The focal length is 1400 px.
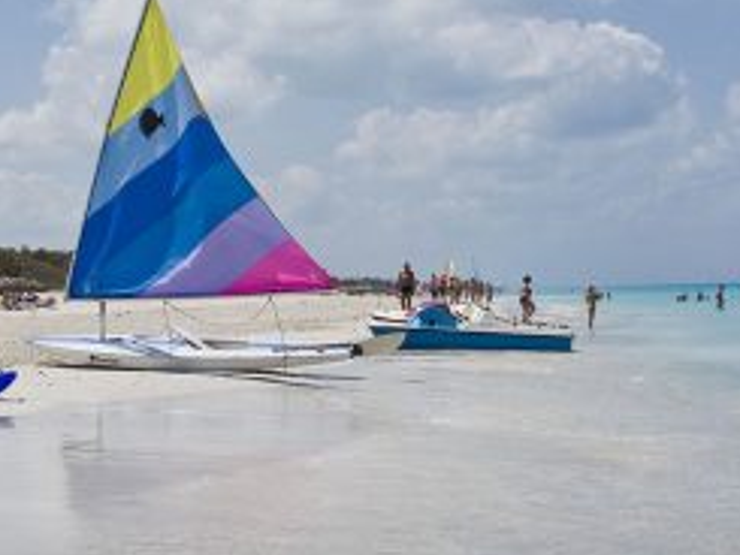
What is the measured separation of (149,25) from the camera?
88.0ft

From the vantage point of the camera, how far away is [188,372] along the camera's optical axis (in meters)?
28.6

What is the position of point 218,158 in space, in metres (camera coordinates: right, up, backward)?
(-2.97, 2.34, -27.34)

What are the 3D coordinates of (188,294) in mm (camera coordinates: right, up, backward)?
(-3613, -329, -27733)

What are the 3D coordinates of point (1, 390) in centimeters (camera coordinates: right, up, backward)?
(-584, -180, -2190)

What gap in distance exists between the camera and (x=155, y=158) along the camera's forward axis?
1056 inches

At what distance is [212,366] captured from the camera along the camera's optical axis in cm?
2830

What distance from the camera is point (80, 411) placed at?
68.0 ft

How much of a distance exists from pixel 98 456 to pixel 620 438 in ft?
24.9

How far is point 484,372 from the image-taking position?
34639 millimetres

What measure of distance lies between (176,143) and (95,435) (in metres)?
10.5

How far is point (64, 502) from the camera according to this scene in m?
12.1

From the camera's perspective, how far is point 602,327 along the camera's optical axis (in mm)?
76435

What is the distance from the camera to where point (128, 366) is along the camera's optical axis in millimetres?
28440
